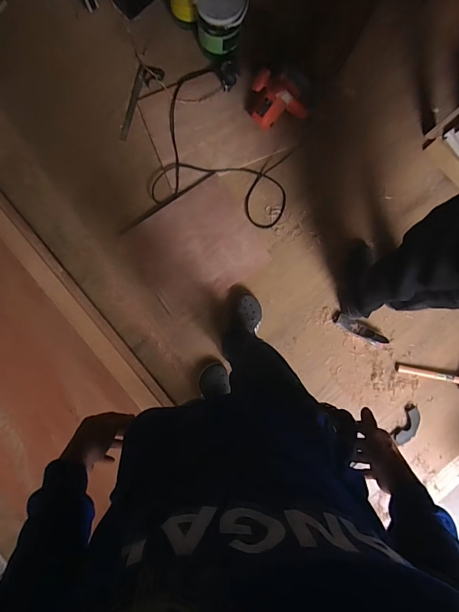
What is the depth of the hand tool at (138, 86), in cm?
141.6
